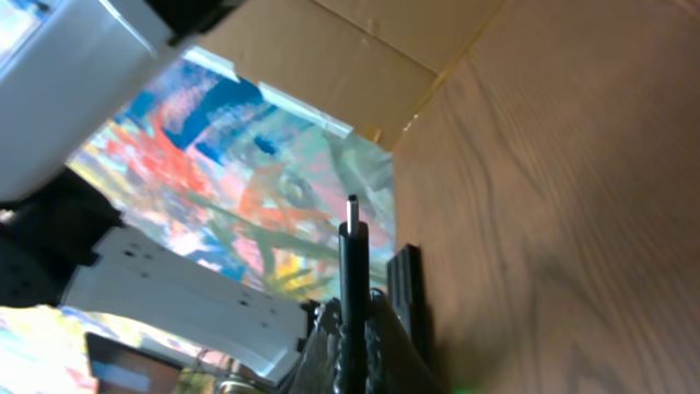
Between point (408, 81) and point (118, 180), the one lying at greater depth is point (118, 180).
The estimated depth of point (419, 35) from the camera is 0.691 m.
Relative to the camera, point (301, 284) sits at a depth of 1.253 m.
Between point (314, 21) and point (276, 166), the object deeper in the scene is point (276, 166).
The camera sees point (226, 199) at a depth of 1.027 m.
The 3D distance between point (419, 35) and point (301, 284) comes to 0.893 m.
